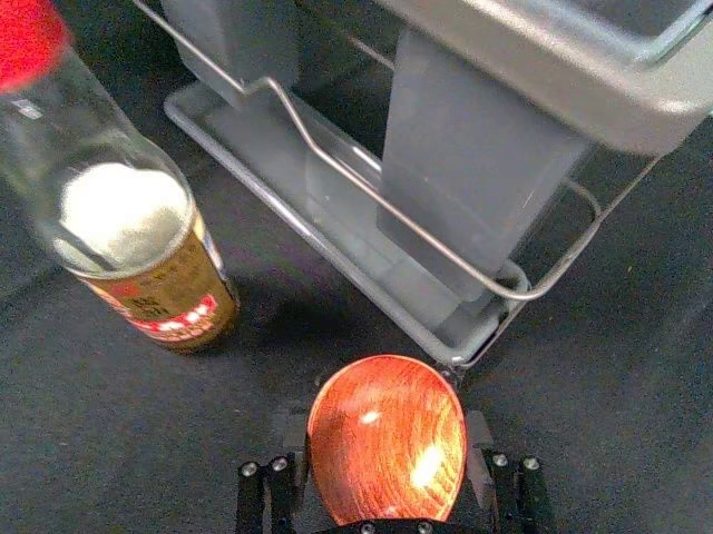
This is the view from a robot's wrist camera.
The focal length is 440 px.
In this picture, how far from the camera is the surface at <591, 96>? Approximately 8.5cm.
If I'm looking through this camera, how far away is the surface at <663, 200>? That's 27.3cm.
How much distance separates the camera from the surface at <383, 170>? About 17.1cm from the camera.
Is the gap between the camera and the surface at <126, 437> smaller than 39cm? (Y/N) Y
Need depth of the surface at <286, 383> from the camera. Somewhere near 20.9cm.
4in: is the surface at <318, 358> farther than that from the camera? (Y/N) Y
